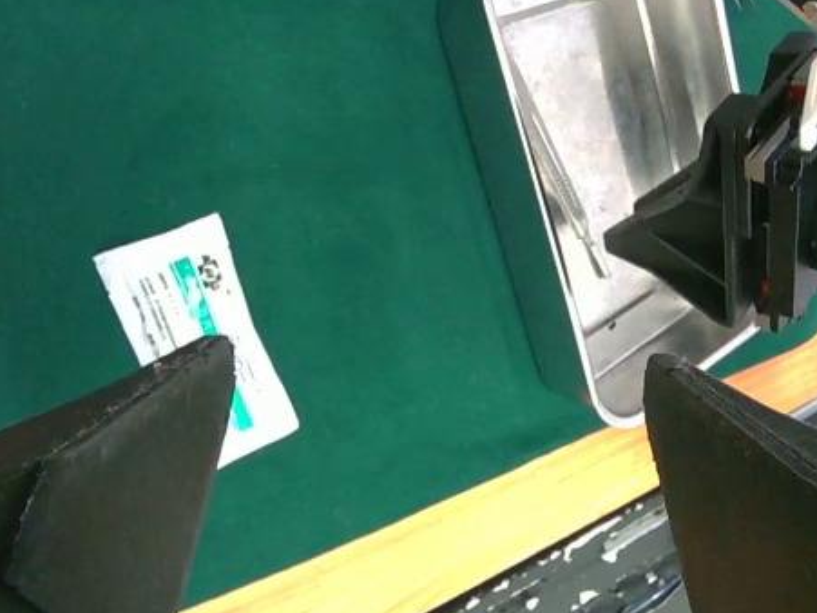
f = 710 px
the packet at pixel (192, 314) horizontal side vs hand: Left.
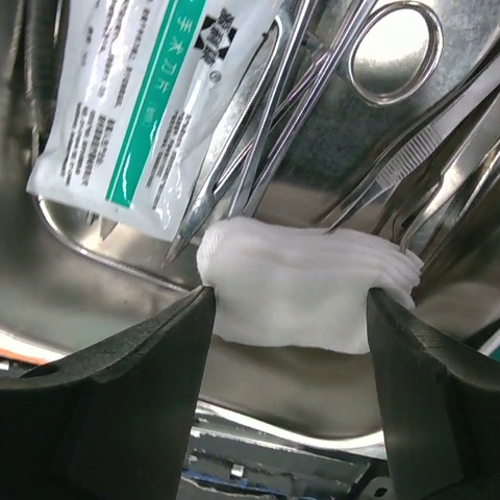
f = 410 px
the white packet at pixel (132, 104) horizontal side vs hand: Left.
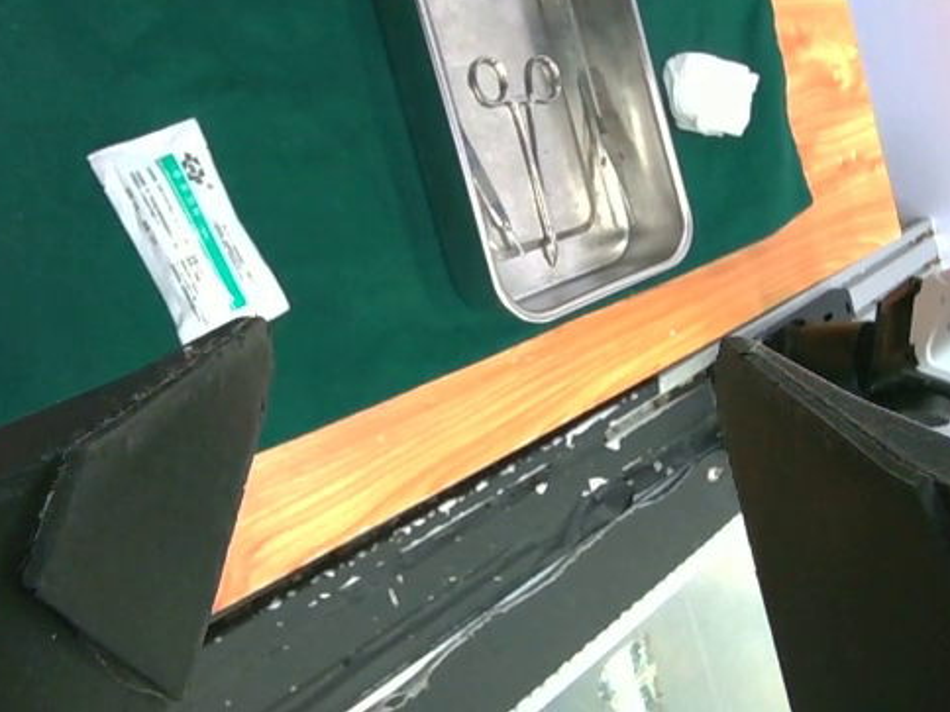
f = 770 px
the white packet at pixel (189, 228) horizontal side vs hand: Left.
